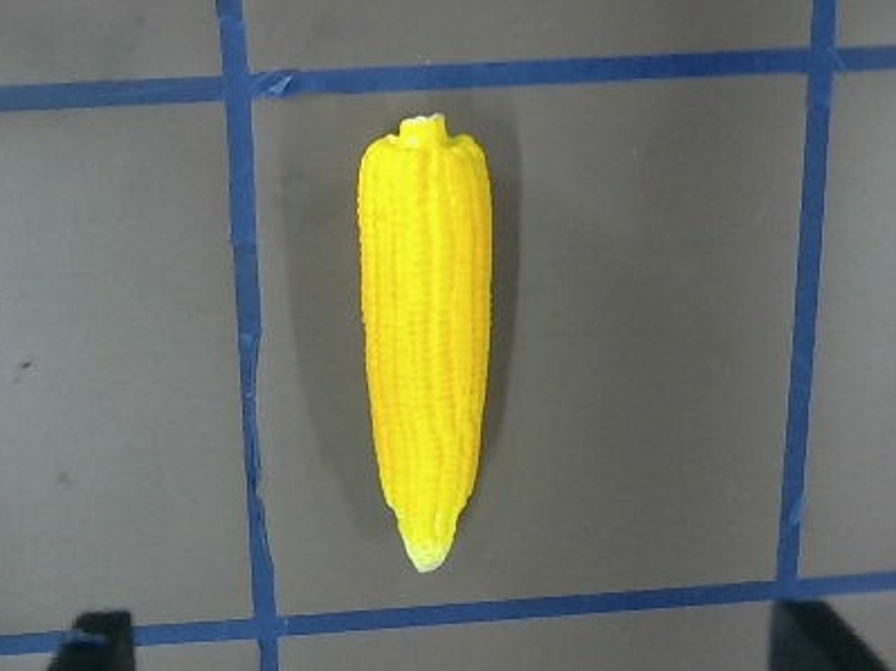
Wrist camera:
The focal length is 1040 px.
| camera-to-corn near x=425, y=216 distance | 37.9 centimetres |
| vertical aim offset for the corn near x=425, y=216, gripper frame | 4.9 centimetres up |
